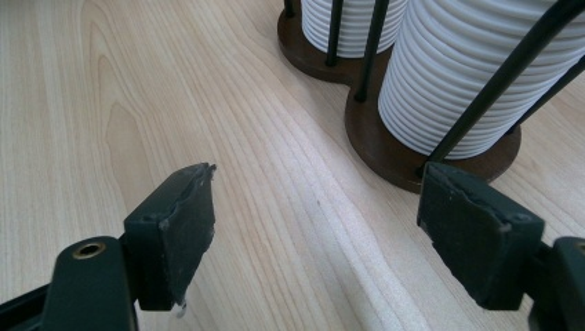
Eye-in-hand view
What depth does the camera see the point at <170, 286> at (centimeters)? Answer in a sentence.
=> Relative to the camera, the point at <170, 286> sits at a depth of 6.8 centimetres.
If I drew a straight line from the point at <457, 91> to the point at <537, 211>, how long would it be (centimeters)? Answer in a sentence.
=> The vector from the point at <457, 91> to the point at <537, 211> has a length of 9.6 centimetres.
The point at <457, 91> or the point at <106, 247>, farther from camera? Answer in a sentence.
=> Depth comparison of the point at <457, 91> and the point at <106, 247>: the farther is the point at <457, 91>.
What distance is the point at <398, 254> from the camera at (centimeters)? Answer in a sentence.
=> The camera's distance to the point at <398, 254> comes out to 16.1 centimetres.
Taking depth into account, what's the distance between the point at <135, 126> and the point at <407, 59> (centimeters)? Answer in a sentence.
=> The 3D distance between the point at <135, 126> and the point at <407, 59> comes to 18.1 centimetres.
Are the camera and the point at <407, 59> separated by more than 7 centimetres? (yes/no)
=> Yes
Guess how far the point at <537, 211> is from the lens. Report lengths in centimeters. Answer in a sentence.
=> Seen from the camera, the point at <537, 211> lies at a depth of 16.9 centimetres.
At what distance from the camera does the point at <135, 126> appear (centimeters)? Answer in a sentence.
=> Along the camera's viewing axis, the point at <135, 126> is 21.1 centimetres out.
